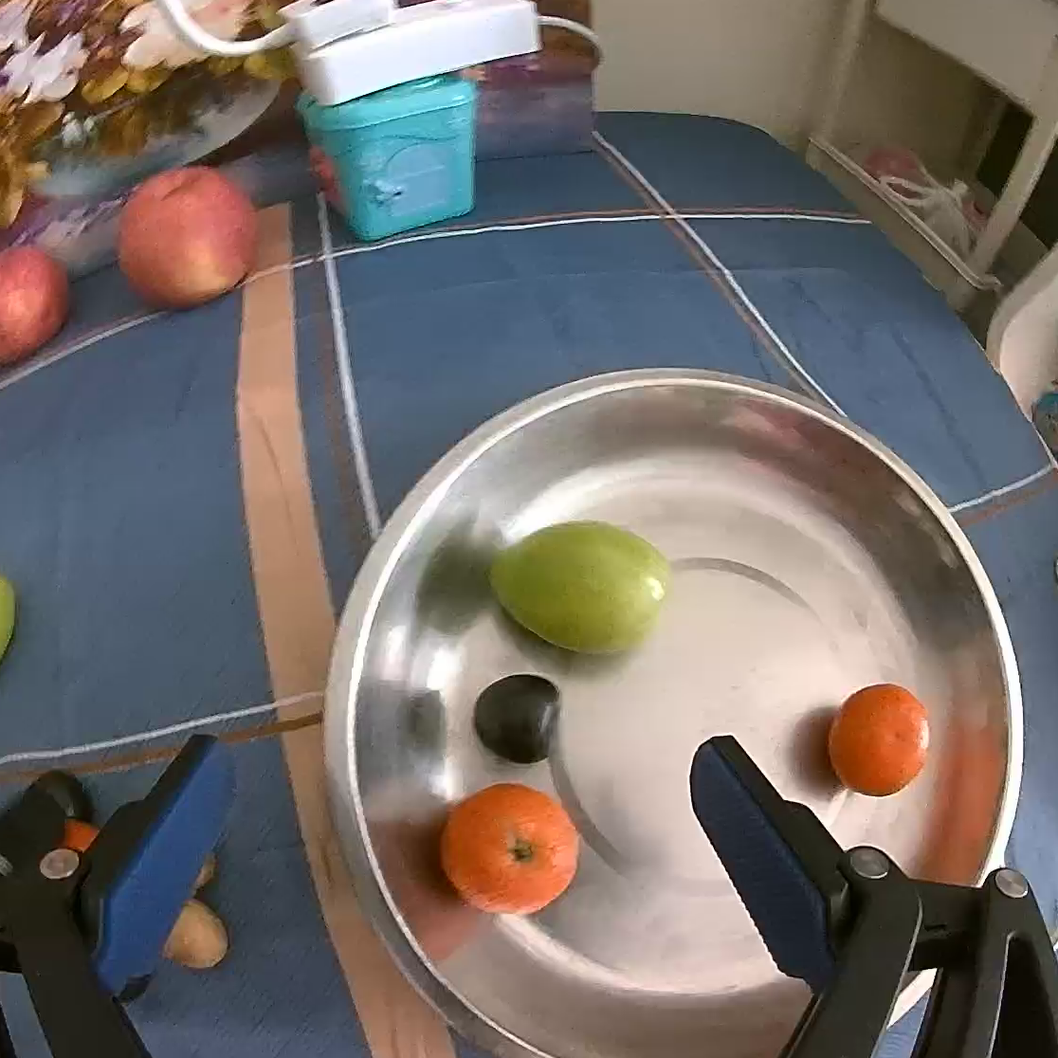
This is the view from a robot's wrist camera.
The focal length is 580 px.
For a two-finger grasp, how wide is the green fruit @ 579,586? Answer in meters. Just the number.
0.051
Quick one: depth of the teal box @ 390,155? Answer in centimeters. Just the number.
22.8
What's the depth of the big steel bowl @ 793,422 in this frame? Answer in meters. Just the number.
0.182
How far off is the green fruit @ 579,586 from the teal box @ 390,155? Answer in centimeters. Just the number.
22.9
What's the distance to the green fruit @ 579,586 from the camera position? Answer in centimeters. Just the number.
16.0
